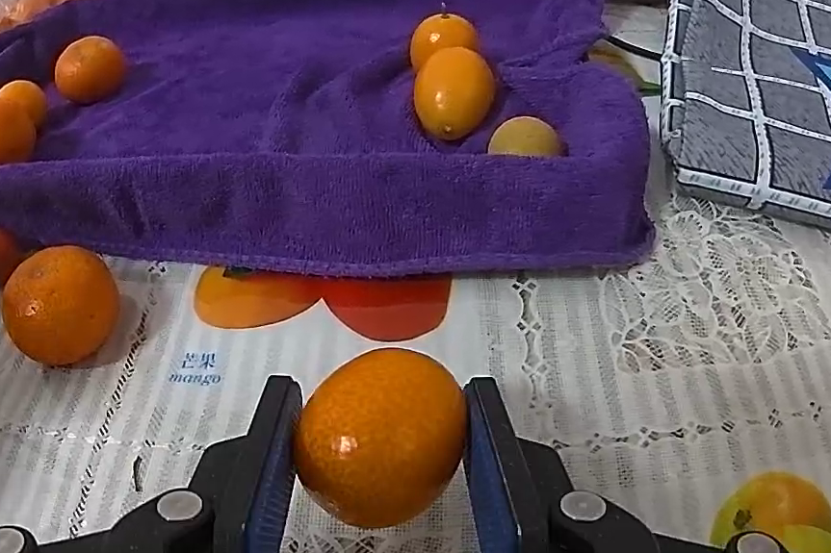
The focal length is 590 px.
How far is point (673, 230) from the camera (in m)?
0.189
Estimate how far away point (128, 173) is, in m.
0.185
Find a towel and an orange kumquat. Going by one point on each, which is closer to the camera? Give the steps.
Towel: at (273, 185), depth ≈ 17.8 cm
Orange kumquat: at (381, 437), depth ≈ 9.9 cm
Comparison: 9.9 < 17.8
Closer: orange kumquat
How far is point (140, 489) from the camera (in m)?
0.141
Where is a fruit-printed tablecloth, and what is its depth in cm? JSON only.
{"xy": [707, 360], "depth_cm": 15.1}
